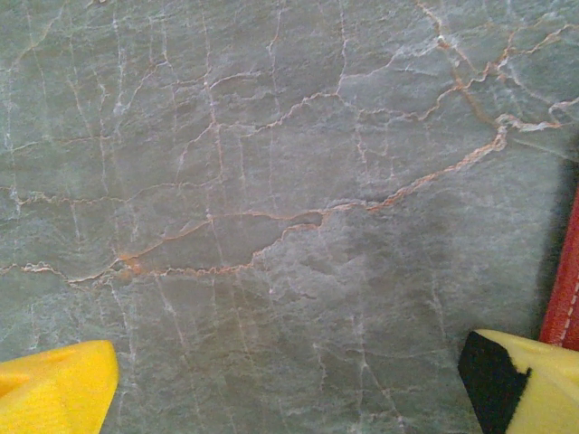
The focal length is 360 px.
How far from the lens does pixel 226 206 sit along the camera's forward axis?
0.115 meters

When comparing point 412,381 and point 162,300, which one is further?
point 162,300

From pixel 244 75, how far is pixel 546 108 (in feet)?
0.282

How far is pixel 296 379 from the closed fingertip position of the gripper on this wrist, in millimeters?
19

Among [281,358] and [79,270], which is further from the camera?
[79,270]

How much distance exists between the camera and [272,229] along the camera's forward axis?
0.110m

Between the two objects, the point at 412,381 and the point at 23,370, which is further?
the point at 412,381

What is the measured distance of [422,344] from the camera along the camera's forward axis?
0.318 feet

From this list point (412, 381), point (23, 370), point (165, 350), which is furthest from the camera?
point (165, 350)

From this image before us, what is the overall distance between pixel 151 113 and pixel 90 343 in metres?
0.077

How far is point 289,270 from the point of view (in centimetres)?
10.8

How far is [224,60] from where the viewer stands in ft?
0.385

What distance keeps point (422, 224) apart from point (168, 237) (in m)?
0.081

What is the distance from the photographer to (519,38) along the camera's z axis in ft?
0.306

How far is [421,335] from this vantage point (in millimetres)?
97

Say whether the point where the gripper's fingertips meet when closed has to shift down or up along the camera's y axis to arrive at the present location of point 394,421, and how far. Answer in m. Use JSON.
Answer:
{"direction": "down", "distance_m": 0.022}

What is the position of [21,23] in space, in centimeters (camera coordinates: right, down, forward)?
(-10.7, -7.9, 14.4)

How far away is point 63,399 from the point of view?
0.074 meters

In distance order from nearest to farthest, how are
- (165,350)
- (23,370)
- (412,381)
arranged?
1. (23,370)
2. (412,381)
3. (165,350)

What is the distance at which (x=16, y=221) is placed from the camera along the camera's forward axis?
5.52 inches

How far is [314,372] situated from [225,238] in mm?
49

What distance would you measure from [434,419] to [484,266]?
43 mm

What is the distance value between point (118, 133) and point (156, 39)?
0.036 metres

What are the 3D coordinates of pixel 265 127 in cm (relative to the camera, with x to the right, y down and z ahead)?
(-0.6, -2.9, 11.2)

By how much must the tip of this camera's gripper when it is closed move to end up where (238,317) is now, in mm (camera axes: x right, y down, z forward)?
(-16, -3, 19)

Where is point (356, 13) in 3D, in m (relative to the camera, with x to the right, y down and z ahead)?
(0.021, -0.061, 0.106)

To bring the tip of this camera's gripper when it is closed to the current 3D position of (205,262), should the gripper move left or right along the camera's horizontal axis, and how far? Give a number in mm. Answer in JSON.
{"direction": "left", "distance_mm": 27}
